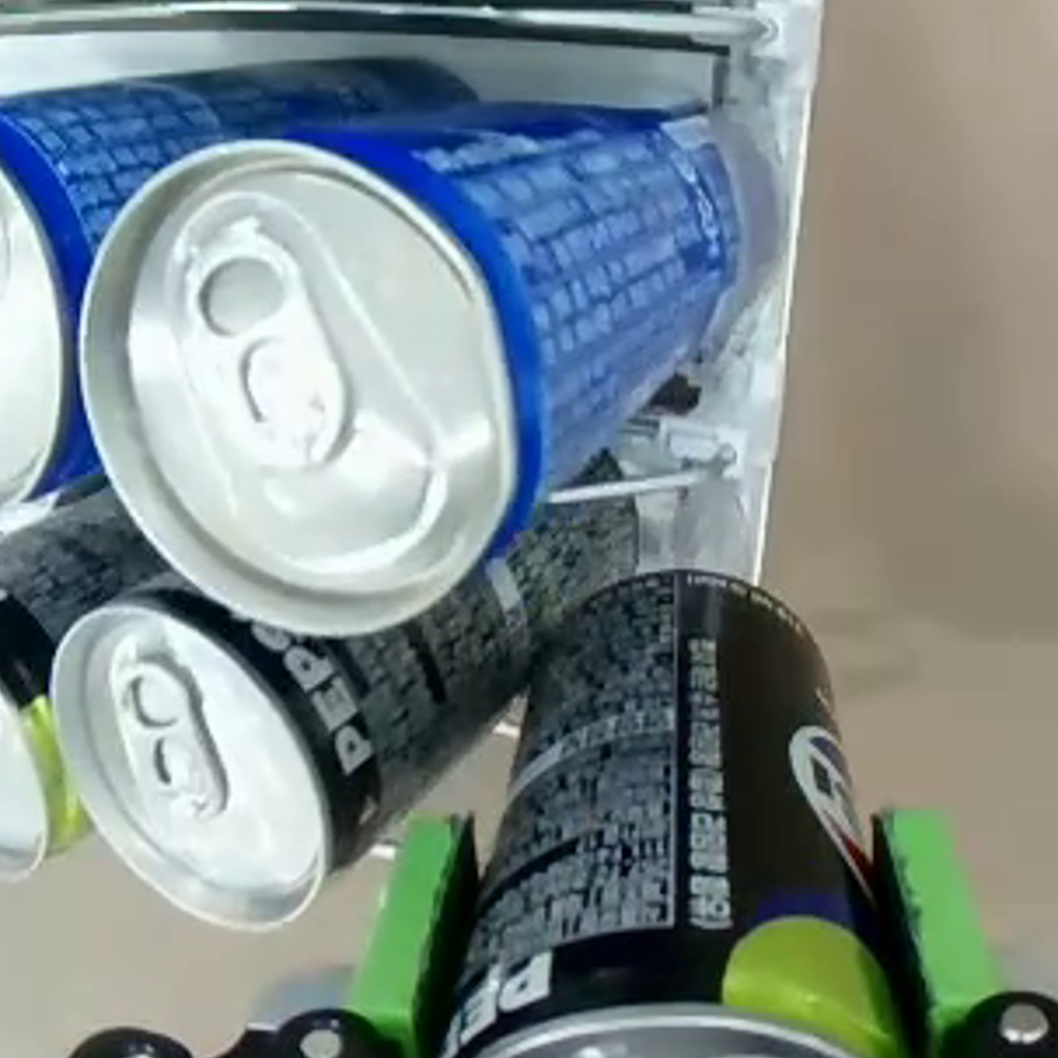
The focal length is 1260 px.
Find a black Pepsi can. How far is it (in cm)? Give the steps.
Location: (644, 794)
Opposite edges: (466, 937), (885, 937)
Size in pixels = 885 - 466 = 419 px
Physical size ≈ 4.4 cm
Depth = focal length × physical size / size in pixels = 1260 × 4.4 / 419 = 13.2 cm
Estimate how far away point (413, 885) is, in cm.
13.7
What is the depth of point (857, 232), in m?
0.246
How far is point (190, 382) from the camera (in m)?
0.126
